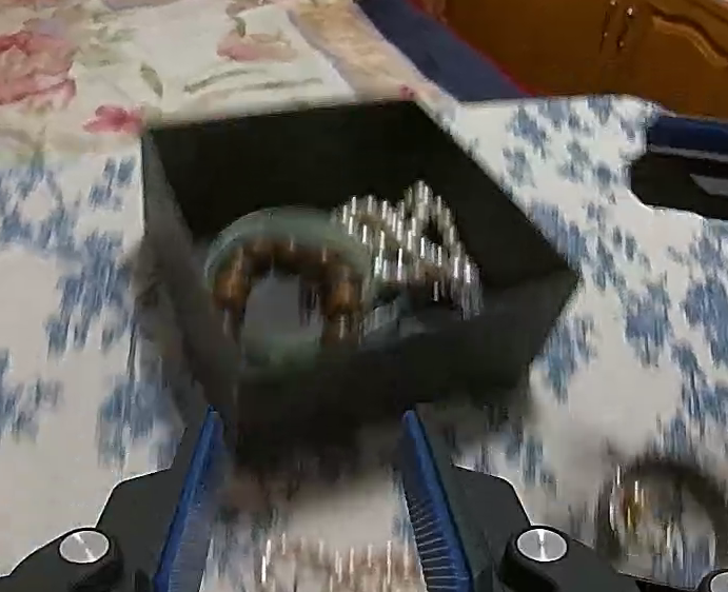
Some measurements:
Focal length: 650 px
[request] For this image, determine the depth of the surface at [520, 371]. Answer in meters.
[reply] 0.26
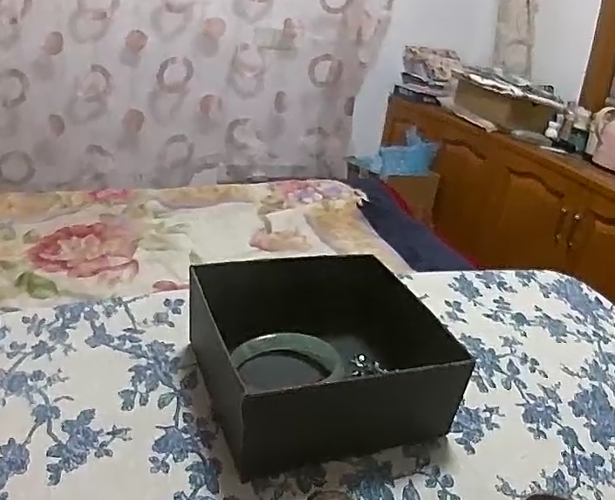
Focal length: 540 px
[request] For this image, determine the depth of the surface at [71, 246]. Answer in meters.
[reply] 1.12
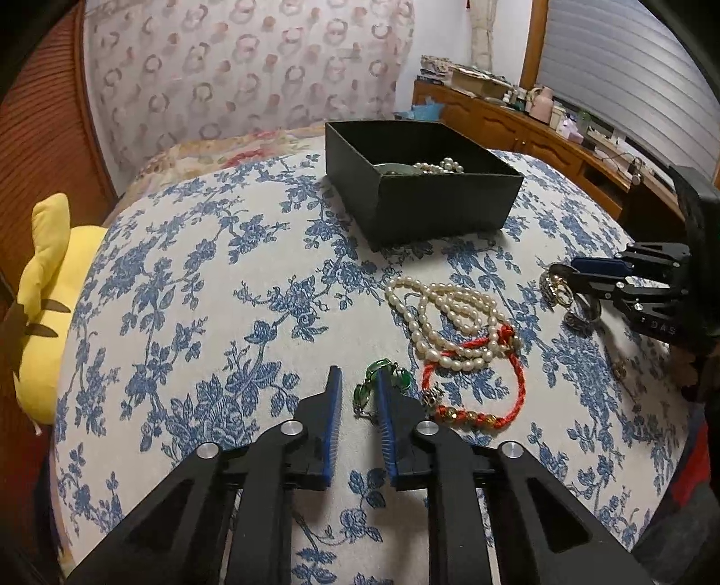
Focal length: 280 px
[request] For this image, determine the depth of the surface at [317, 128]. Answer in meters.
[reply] 1.14
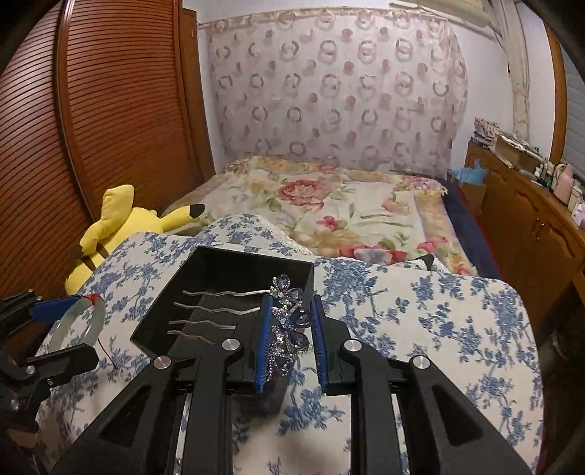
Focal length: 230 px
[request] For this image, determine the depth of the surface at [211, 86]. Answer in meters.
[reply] 1.66
